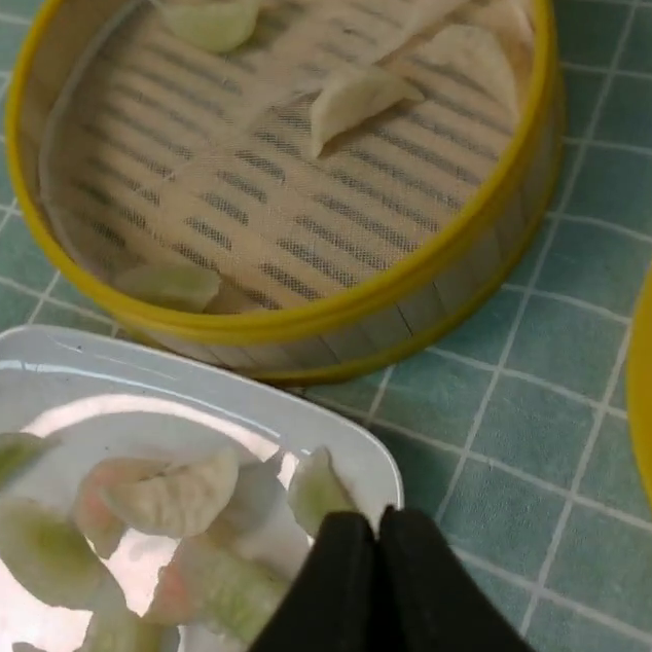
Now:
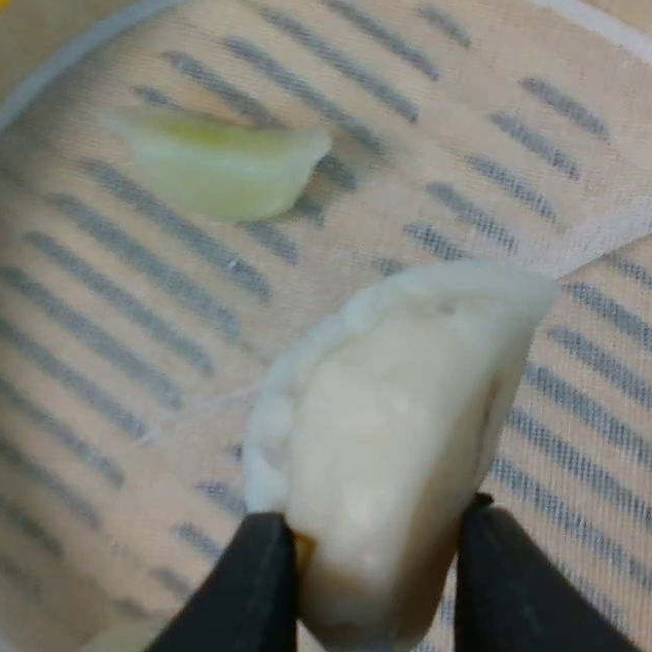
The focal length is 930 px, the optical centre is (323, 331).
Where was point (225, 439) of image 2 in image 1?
[216, 170]
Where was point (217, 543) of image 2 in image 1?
[211, 226]
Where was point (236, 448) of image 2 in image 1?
[222, 174]
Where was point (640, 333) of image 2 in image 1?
[450, 77]
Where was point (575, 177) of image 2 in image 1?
[409, 1]
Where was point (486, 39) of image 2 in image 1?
out of view
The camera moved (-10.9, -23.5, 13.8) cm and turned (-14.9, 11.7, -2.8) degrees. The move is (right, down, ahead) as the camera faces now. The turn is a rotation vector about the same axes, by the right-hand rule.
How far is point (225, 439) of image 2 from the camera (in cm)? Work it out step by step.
Same point in image 1: (216, 170)
Lens distortion: small
With the camera's turn undone = (216, 170) rotated by (14.9, -11.7, 2.8) degrees = (12, -124)
Shift in y = -124 - 439 = -563 px
Pixels from centre = -124 - 331 = -455 px
Depth = (focal length · move down - pixels from centre · move ahead) / shift = (930 · (-23.5) - (-455) · 13.8) / (-563) = (-21855 - (-6279)) / (-563) = -15576 / (-563) = 27.7 cm
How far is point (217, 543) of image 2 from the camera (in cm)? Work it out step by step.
Same point in image 1: (211, 226)
Lens distortion: small
With the camera's turn undone = (211, 226) rotated by (14.9, -11.7, 2.8) degrees = (7, -56)
Shift in y = -56 - 543 = -599 px
Pixels from centre = -56 - 331 = -387 px
Depth = (focal length · move down - pixels from centre · move ahead) / shift = (930 · (-23.5) - (-387) · 13.8) / (-599) = (-21855 - (-5340.6)) / (-599) = -16514.4 / (-599) = 27.6 cm
